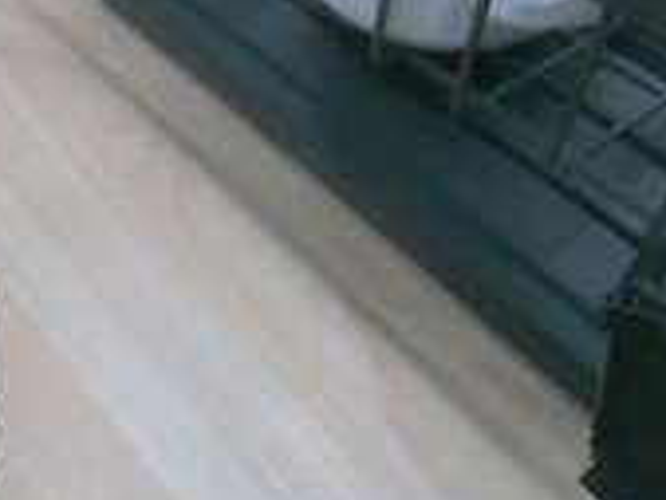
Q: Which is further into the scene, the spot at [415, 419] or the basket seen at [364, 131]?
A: The basket seen at [364, 131] is further.
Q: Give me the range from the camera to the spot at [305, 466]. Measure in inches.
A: About 8.0 inches.
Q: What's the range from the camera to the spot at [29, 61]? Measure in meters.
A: Looks like 0.286 meters.
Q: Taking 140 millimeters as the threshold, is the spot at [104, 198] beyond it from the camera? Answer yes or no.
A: Yes
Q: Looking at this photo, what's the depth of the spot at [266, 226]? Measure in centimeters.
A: Depth: 25.0 centimeters.
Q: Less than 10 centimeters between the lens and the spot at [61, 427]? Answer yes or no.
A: No
